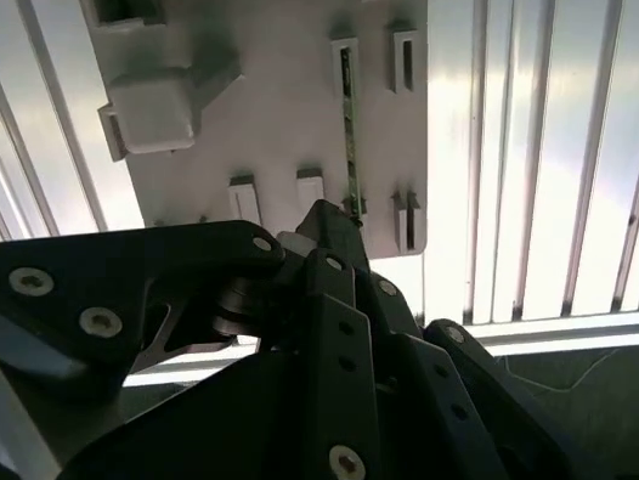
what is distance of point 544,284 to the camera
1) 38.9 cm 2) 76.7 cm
1

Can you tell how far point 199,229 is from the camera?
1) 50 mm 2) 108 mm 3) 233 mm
2

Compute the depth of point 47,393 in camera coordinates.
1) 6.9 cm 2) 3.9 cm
1

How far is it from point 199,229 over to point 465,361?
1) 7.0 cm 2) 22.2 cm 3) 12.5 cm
1

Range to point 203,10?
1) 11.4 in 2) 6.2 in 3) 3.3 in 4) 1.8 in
1

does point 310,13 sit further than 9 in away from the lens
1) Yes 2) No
1

